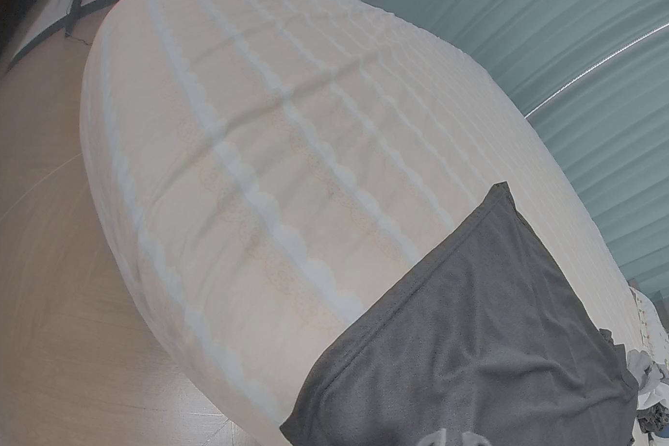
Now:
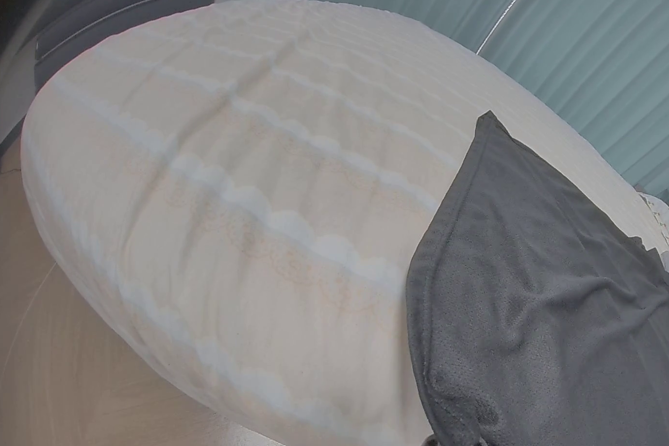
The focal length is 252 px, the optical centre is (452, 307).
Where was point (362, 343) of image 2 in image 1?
[311, 354]
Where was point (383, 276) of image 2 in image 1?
[348, 307]
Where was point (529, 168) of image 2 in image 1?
[520, 245]
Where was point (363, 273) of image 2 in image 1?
[332, 300]
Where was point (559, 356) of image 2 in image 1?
[476, 418]
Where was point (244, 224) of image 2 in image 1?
[255, 226]
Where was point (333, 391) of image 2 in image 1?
[277, 382]
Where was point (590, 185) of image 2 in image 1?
[580, 271]
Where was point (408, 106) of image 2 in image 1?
[432, 158]
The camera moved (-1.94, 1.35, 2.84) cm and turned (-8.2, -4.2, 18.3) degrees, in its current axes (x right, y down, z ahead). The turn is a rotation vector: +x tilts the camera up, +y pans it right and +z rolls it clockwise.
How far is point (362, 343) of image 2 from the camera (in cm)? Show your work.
In image 1: (311, 354)
Lens distortion: too large to triangulate
Depth ≈ 11.2 cm
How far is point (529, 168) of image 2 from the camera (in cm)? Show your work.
In image 1: (520, 245)
Lens distortion: too large to triangulate
Depth ≈ 28.2 cm
